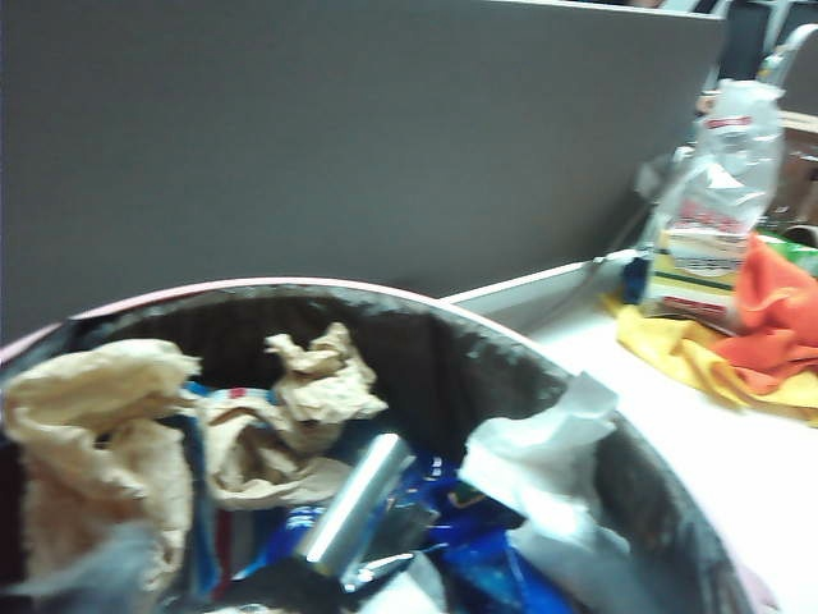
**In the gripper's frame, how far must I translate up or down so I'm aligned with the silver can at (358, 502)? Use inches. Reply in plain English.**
In the gripper's own frame, the vertical correction needed to align with the silver can at (358, 502) is 2.1 in down.

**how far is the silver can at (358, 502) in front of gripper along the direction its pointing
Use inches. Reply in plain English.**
To be level with the silver can at (358, 502), the gripper must still advance 2.3 in.

